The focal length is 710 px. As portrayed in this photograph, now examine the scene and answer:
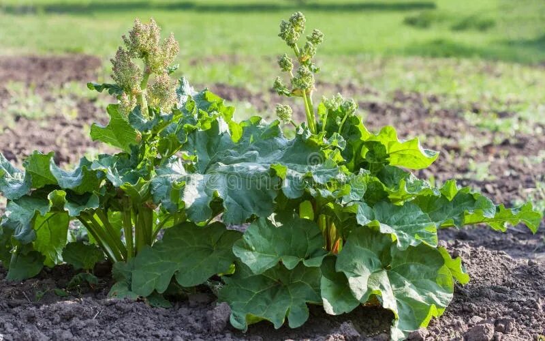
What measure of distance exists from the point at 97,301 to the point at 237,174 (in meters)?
0.88

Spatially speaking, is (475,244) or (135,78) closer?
(135,78)

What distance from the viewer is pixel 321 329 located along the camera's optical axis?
122 inches

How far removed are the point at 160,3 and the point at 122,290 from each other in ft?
75.5

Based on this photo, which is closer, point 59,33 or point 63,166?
point 63,166

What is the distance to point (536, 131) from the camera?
7750 millimetres

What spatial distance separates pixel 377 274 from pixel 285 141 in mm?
737

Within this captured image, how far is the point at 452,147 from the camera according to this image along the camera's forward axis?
698 cm

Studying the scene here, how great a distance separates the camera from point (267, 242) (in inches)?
120

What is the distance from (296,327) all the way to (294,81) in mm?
1110

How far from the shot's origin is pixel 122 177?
122 inches

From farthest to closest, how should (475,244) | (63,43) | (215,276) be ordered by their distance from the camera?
(63,43)
(475,244)
(215,276)

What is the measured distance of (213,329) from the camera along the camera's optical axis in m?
3.03

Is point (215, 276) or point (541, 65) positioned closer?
point (215, 276)

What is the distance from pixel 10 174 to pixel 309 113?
1.44m

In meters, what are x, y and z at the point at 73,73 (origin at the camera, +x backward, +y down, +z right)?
(-9.95, -1.36, -2.79)

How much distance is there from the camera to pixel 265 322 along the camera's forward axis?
3.16 meters

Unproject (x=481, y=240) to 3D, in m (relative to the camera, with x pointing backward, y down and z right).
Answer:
(-4.73, 0.47, 1.39)

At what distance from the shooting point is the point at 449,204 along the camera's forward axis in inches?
131

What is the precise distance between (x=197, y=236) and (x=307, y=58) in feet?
3.23

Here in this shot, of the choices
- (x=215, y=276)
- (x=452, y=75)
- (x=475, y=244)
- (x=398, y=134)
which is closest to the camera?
(x=215, y=276)

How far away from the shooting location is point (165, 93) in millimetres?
3252

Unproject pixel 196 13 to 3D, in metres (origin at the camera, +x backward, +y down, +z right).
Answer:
(-22.25, -4.92, -2.38)
